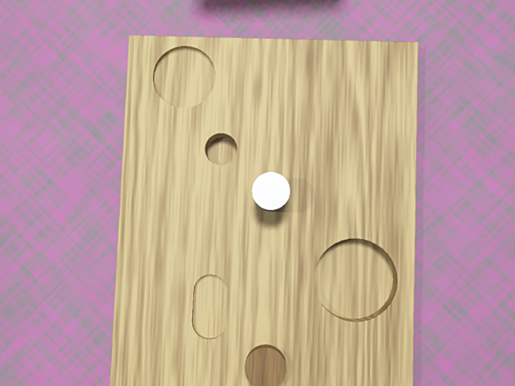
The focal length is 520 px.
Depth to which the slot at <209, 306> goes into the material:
0.003 m
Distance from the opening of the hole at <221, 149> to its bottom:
0.012 m
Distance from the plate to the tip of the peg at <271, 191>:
0.028 m
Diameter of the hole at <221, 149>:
0.017 m
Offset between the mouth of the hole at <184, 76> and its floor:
0.003 m
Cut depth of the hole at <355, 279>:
0.010 m
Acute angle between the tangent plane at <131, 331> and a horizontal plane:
0°
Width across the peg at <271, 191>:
0.017 m
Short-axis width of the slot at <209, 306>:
0.018 m
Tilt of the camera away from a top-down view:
4°
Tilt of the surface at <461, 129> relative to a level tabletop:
0°
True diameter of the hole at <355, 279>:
0.043 m
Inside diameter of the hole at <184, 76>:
0.034 m
